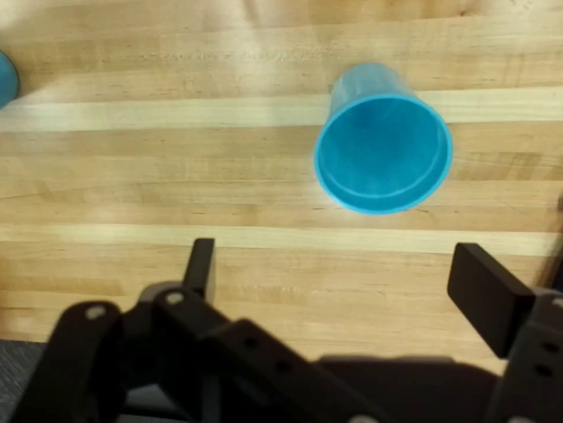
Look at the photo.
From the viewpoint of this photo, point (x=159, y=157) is 0.396 meters away.
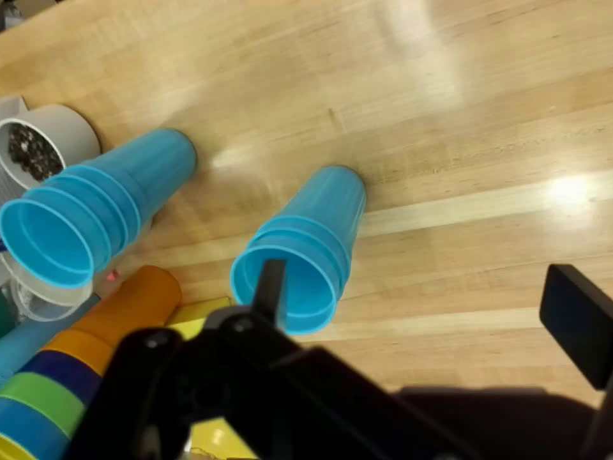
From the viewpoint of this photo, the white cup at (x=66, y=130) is 0.465 meters away.
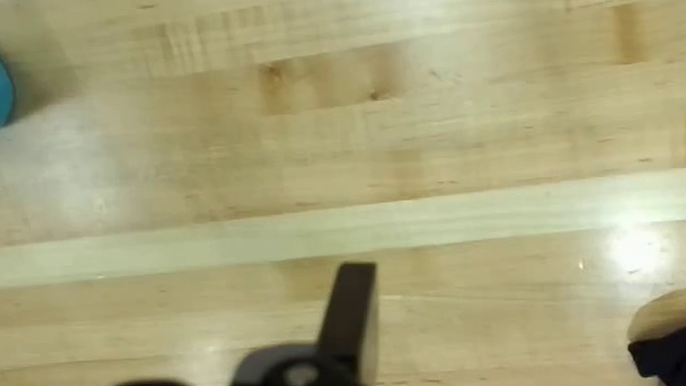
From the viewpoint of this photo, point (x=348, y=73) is 0.382 meters away.
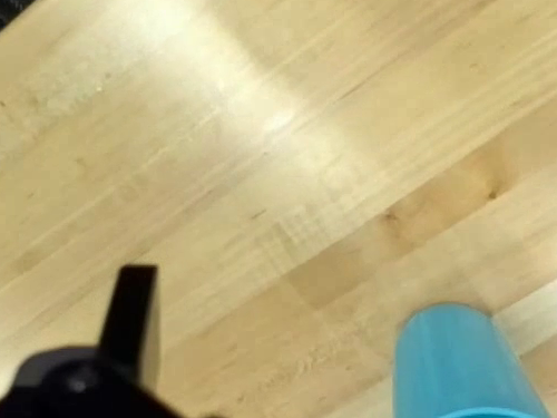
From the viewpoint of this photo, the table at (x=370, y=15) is 0.375 meters away.
